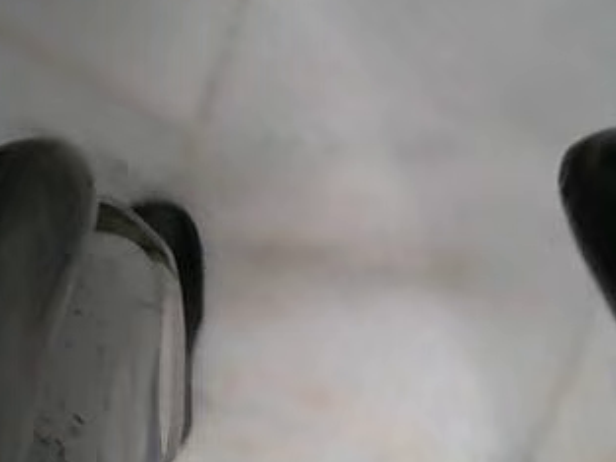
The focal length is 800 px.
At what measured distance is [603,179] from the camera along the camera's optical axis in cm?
9.9

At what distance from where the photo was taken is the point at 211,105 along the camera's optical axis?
59.2 centimetres

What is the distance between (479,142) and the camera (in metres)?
0.608

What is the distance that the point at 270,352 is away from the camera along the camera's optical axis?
0.617 meters

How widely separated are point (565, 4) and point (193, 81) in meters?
0.281

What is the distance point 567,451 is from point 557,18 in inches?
12.89

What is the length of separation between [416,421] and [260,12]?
33.2cm

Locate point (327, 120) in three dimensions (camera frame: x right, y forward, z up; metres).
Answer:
(0.015, 0.599, 0.083)

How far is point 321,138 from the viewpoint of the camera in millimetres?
600

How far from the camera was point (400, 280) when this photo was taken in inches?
24.28

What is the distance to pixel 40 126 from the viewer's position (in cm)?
58.5

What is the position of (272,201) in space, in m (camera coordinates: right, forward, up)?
(-0.026, 0.604, 0.023)

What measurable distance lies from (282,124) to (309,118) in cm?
2.1

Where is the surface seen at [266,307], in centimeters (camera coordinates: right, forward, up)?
(-3.1, 61.3, -5.7)

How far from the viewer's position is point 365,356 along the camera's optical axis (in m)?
0.622

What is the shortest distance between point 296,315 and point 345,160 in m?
0.123

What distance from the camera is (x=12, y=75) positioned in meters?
0.580

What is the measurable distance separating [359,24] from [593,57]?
0.175 m
